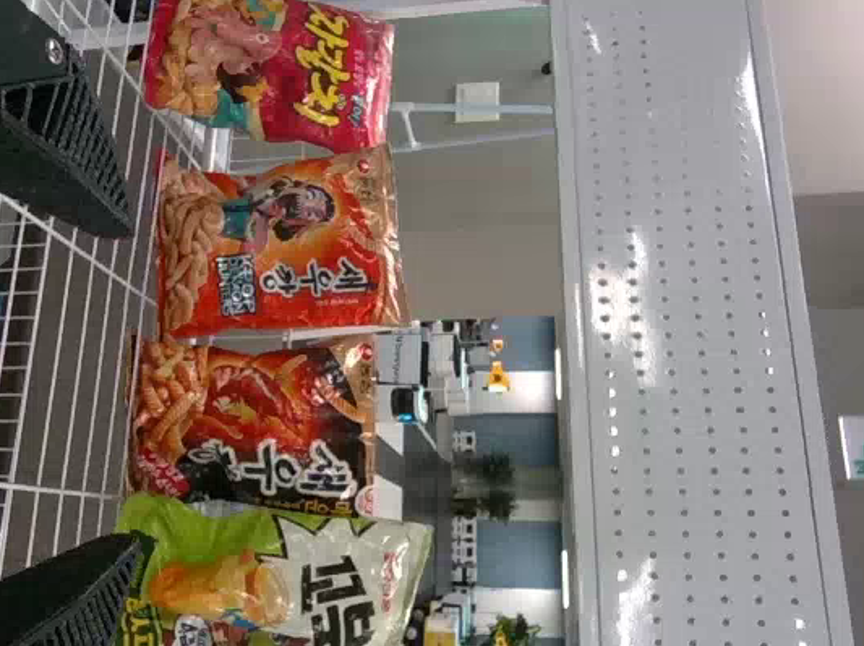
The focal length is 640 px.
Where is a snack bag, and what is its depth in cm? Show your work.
Position in the image: (281, 70)
Opposite edges: (148, 49), (390, 86)
Apparent span = √((390 − 148)² + (86 − 49)²) = 245 px
Physical span ≈ 22.2 cm
Depth = focal length × physical span / apparent span = 640 × 22.2 / 245 = 58.0 cm
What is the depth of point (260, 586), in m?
0.452
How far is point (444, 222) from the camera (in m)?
1.704
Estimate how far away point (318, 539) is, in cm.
47.8
